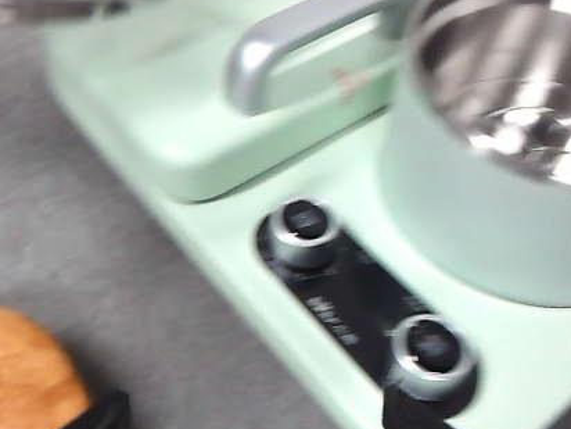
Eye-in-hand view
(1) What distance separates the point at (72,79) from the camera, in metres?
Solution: 0.365m.
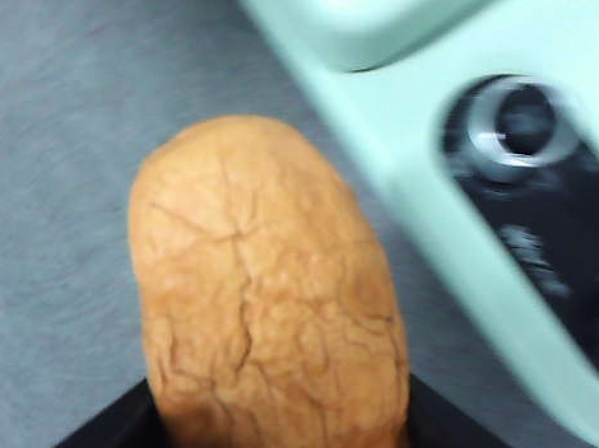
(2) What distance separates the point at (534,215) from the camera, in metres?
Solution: 0.215m.
